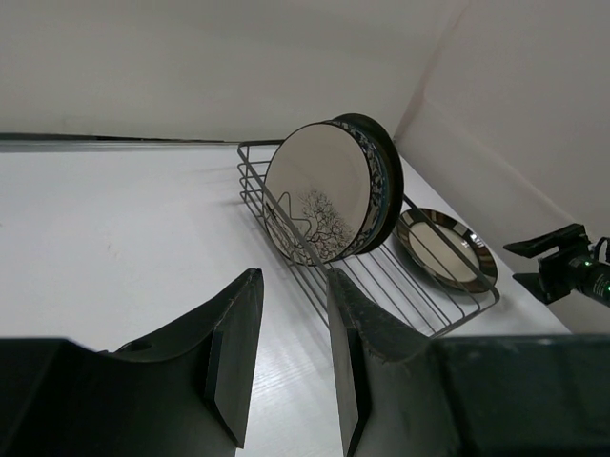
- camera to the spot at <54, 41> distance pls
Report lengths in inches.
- 21.0 in.
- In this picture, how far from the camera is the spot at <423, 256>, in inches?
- 28.1 in.
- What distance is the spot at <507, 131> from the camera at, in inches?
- 31.9 in.
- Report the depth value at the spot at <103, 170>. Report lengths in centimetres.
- 59.9 cm.
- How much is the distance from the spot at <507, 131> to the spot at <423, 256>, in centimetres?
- 35.6 cm.
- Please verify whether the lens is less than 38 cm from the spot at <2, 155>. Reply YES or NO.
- NO.
